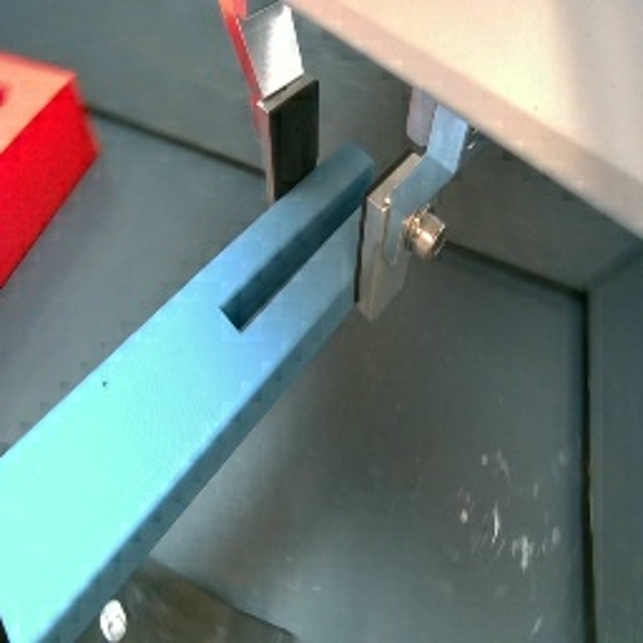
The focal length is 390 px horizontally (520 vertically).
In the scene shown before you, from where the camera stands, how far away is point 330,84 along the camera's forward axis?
10.89 inches

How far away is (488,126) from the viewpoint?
0.07m

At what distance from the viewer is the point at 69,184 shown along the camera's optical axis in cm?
29.5

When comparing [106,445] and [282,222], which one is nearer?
[106,445]

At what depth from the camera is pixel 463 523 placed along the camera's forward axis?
0.644ft

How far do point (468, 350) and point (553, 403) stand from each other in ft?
0.17

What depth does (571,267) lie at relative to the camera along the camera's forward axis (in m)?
0.25

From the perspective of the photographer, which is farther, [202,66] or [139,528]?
[202,66]

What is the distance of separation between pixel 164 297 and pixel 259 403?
0.16 m

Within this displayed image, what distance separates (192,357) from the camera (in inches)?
4.49

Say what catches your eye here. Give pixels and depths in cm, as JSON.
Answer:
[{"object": "board", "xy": [36, 159], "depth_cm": 26.5}]

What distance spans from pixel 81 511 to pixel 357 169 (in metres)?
0.12

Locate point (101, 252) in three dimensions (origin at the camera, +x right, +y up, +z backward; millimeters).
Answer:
(-148, 36, -272)

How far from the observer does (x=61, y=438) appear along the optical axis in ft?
0.33

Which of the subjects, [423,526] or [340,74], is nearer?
[423,526]

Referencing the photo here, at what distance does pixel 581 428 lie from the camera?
22.0cm

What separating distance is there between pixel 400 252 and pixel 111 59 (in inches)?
12.64

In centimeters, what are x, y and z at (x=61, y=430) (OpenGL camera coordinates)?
(-6.6, -2.2, -10.2)
